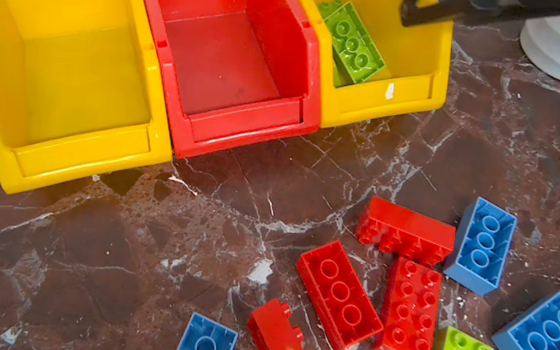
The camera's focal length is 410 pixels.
### Estimate the distance between the camera and pixel <187, 144>. I need it in centimeters. No need to be exact.
30

### In terms of distance from the camera, by what margin does pixel <193, 17> exceed pixel <11, 125> in centimeters? No need to be exact.
13

### Along the viewing direction, how far away is pixel <30, 166> in centimeters? No need to be exact.
27

### How far off is pixel <409, 290> from whoever took this picture in centimeters? No need to be exact.
30

### From the camera, how far is pixel <559, 278> in centimeters? No need to be exact.
35

### At what distance from the camera does pixel <351, 149> appear in centimeters? No need to be exact.
38

